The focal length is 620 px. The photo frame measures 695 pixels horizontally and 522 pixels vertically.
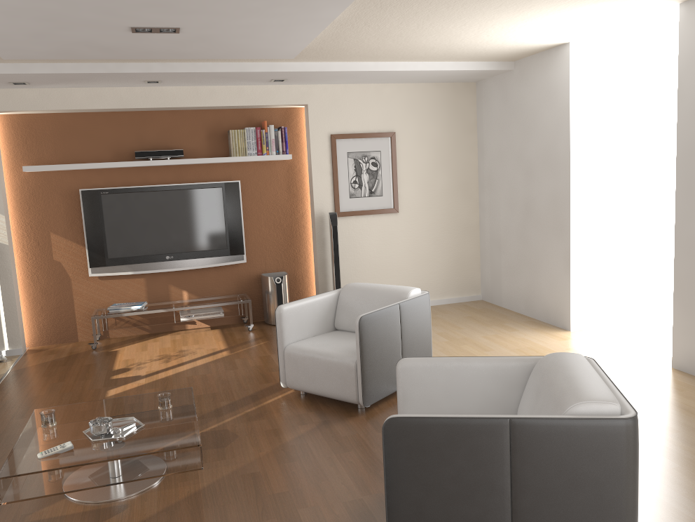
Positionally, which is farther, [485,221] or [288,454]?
[485,221]

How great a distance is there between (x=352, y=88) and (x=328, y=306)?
290cm

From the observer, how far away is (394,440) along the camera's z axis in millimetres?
2302

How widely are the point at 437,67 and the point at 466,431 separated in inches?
180

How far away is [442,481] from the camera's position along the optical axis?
2.29 metres

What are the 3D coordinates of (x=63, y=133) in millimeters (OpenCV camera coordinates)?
(-2811, -1258, 6138)

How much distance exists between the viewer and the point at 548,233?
5995 millimetres

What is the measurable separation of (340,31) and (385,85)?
225 centimetres

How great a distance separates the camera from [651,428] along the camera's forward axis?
362 cm

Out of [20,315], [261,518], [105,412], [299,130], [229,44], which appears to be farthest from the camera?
[299,130]

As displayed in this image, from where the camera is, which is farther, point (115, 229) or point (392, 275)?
point (392, 275)

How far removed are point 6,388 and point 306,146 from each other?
12.3 ft

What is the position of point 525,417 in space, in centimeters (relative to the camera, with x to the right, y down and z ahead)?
(63, 56, 222)

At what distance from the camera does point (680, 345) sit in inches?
179

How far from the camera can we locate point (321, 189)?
6696 millimetres

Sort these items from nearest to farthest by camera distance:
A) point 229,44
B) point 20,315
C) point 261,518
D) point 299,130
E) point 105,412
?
1. point 261,518
2. point 105,412
3. point 229,44
4. point 20,315
5. point 299,130

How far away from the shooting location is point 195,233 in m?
6.52

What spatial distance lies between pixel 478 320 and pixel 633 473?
4.23 meters

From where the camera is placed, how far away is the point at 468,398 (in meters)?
2.96

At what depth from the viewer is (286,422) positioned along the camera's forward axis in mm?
3997

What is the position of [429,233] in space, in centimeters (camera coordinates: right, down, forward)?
(94, -32, 712)

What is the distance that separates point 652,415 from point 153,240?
15.8 ft

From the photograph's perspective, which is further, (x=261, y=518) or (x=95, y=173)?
(x=95, y=173)
